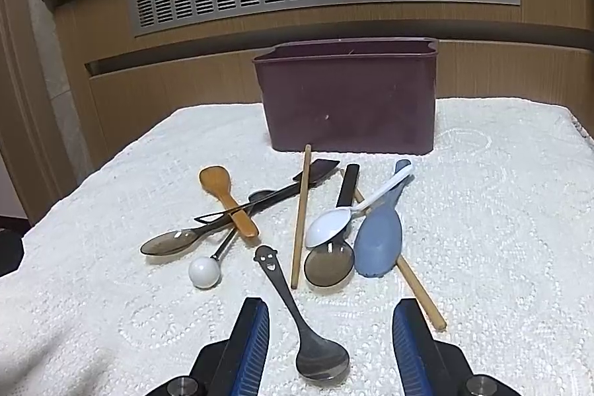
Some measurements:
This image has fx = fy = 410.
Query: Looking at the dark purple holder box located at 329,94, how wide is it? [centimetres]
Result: I'd estimate 18 centimetres.
